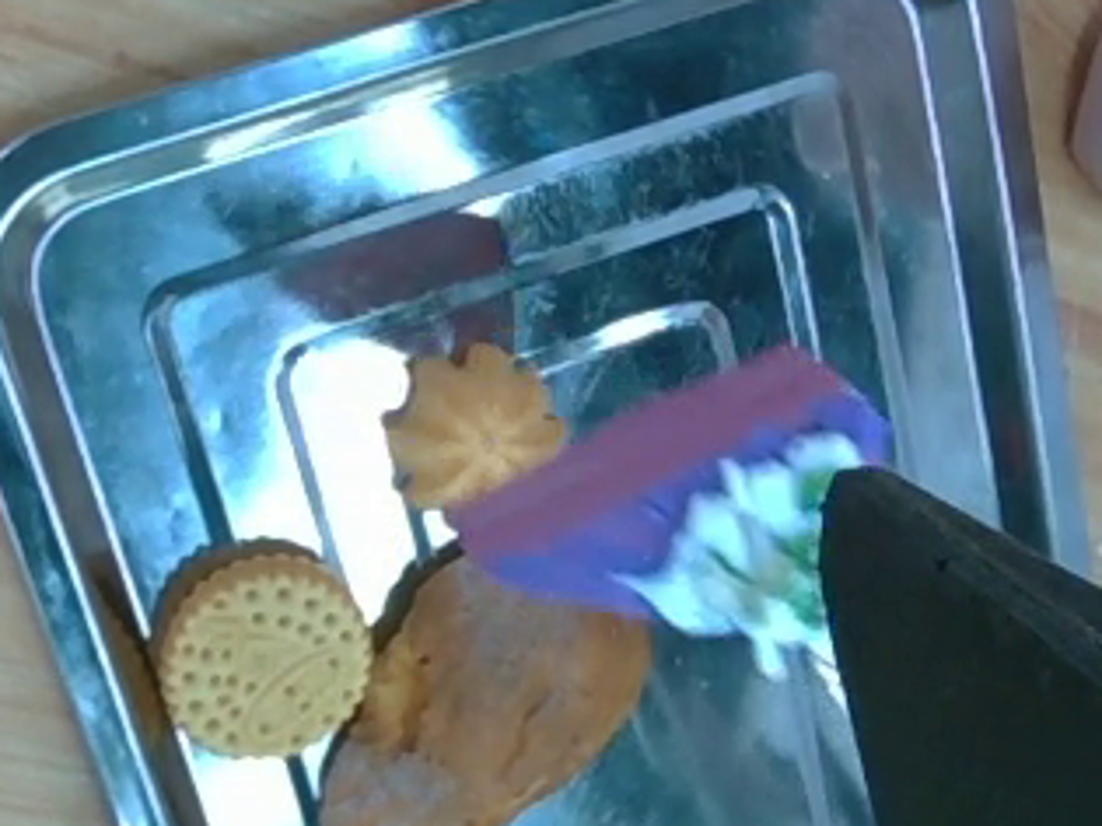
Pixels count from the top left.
Operator: Looking through the camera, which side of the brown pastry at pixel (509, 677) does the round cookie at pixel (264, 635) sit on, left or right?
Robot: Left
Operator: If the brown pastry is pushed straight away from the round cookie, which way does the brown pastry slide in the image, right or left?
Robot: Right
